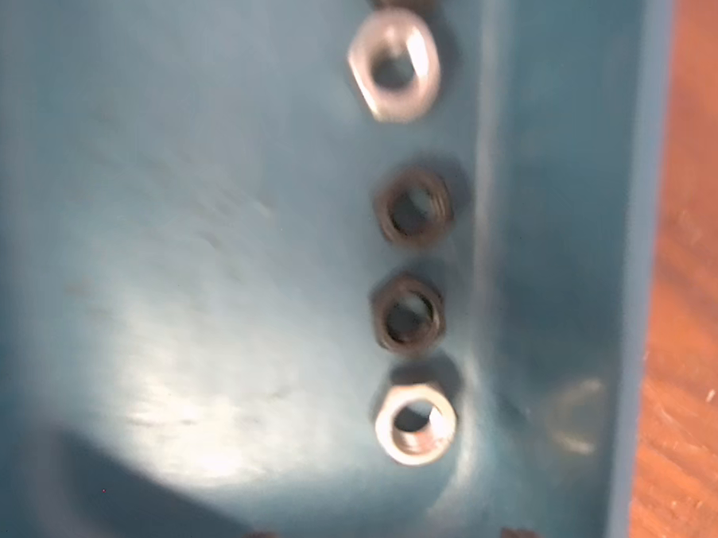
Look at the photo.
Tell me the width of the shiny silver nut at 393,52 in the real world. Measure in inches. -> 1.0in
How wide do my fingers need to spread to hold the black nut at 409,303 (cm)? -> 2.2cm
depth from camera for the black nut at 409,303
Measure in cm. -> 17.1cm
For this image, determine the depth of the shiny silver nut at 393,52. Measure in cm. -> 16.3cm
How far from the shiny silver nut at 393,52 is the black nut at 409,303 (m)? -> 0.073m
